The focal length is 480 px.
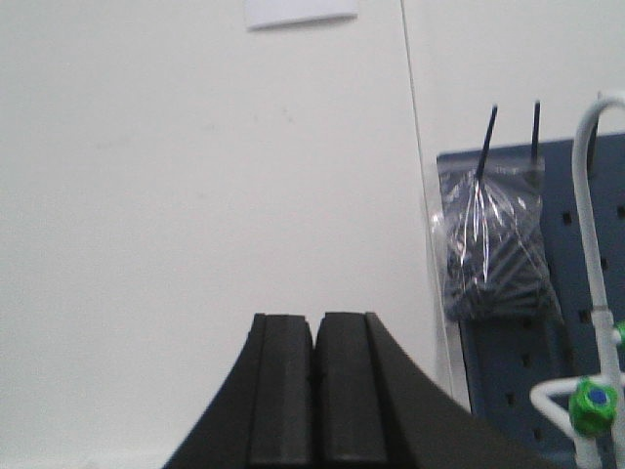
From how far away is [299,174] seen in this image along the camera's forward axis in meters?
0.860

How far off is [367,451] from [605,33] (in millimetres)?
1023

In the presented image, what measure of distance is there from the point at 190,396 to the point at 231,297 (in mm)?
179

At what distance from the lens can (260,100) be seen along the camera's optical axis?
0.874 meters

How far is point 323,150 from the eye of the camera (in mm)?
863

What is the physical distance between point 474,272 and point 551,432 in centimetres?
29.2

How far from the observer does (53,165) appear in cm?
87.2

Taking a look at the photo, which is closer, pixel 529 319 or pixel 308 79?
pixel 529 319

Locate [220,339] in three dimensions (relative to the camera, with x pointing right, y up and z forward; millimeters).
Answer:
(-159, -208, 837)

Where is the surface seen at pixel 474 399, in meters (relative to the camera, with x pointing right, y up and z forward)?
(0.262, -0.291, 0.790)

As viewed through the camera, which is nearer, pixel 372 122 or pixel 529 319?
pixel 529 319

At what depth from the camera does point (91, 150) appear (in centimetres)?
87.2

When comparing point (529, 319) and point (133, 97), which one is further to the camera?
point (133, 97)

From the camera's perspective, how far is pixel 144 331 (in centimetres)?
84.2

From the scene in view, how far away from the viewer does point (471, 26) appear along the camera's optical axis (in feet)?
2.894

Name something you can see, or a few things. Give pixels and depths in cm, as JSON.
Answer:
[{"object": "green fitting", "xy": [594, 403], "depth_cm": 47.5}]

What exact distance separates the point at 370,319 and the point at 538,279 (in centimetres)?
71.3

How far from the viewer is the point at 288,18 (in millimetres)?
885
